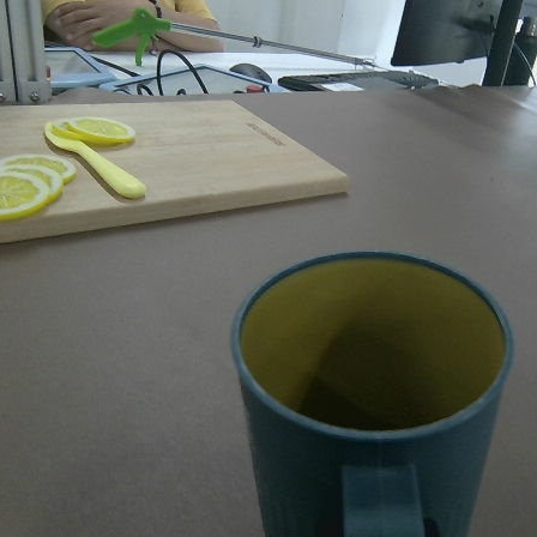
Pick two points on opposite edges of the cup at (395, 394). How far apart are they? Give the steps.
Physical size: about 6.3 cm
Opposite edges: (242, 394), (499, 394)
Size in the image = 499 - 242 = 257 px
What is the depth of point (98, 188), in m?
0.418
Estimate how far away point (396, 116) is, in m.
0.806
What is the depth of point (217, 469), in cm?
24.6
